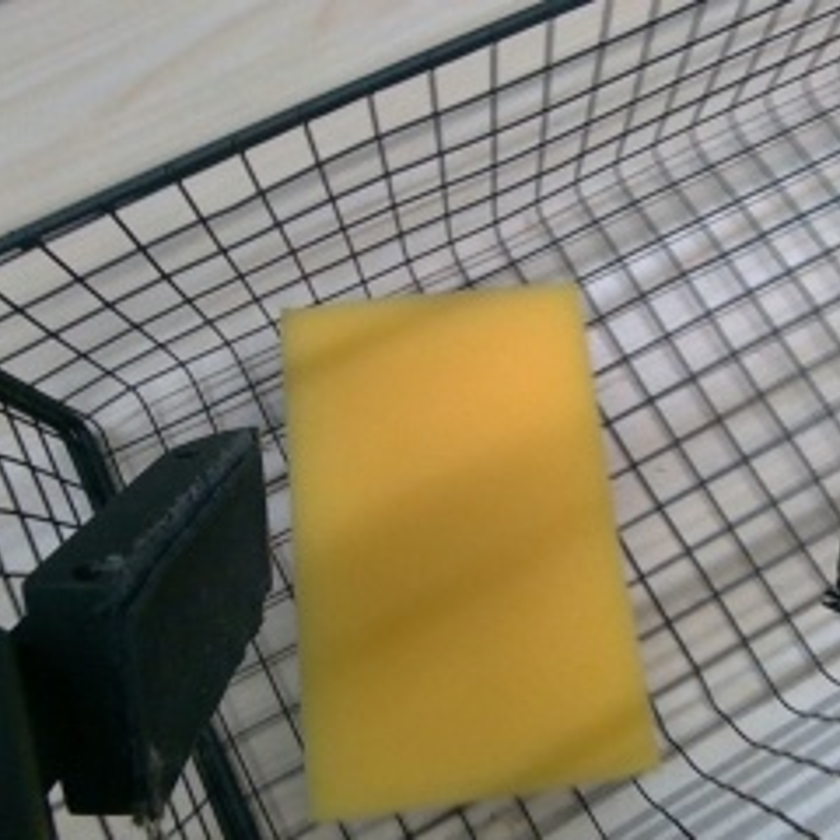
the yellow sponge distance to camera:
154 mm.
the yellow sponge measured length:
102 mm.
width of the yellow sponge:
65 mm.
